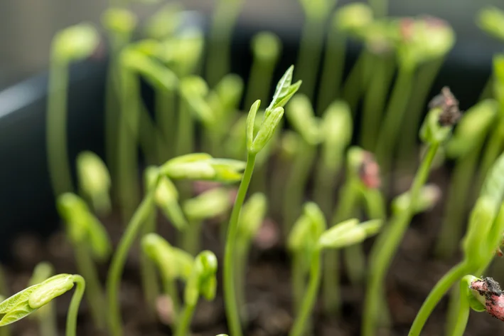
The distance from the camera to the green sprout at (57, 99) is 15.3 inches.
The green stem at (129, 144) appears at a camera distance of 16.6 inches.
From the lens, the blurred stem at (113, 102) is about 16.6 inches away.
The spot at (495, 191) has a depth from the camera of 10.1 inches.
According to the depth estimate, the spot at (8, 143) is 14.5 inches from the camera.
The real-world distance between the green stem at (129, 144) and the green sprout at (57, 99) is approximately 1.8 inches.
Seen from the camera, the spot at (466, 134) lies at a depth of 13.5 inches.
